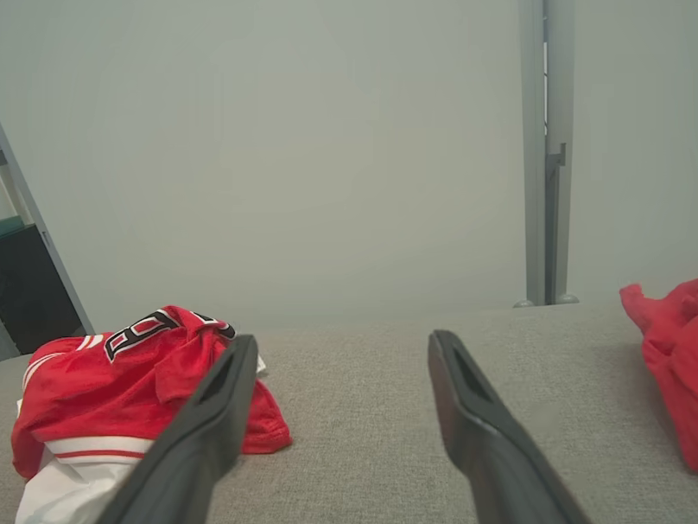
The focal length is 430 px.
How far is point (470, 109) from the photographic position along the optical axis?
689mm

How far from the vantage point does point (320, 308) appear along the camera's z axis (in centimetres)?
84.8

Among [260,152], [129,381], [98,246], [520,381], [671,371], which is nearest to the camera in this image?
[671,371]

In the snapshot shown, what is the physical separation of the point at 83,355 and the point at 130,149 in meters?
0.60

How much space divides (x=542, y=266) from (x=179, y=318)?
2.106ft

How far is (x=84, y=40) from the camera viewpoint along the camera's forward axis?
2.471ft

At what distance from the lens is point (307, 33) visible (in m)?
0.69

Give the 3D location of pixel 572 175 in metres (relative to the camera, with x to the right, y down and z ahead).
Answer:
(0.351, -0.134, 0.697)

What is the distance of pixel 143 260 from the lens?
0.88m

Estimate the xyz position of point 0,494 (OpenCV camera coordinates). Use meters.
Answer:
(-0.279, 0.184, 0.310)

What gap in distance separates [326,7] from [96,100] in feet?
1.45

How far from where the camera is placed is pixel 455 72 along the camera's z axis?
0.68 m

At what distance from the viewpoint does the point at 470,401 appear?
0.08 m

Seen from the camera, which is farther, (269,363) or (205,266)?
(205,266)

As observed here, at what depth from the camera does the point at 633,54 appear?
629 millimetres

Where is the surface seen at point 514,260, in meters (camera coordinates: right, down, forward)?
(0.286, -0.001, 0.753)

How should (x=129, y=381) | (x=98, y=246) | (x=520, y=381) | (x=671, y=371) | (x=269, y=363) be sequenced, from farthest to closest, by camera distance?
1. (x=98, y=246)
2. (x=269, y=363)
3. (x=520, y=381)
4. (x=129, y=381)
5. (x=671, y=371)

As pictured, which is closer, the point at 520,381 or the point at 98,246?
the point at 520,381

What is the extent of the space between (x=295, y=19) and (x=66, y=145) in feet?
1.63

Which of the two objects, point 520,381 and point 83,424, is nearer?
point 83,424

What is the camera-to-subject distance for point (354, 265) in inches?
31.71

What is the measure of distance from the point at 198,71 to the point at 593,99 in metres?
0.62

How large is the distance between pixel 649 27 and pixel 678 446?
1.969 ft
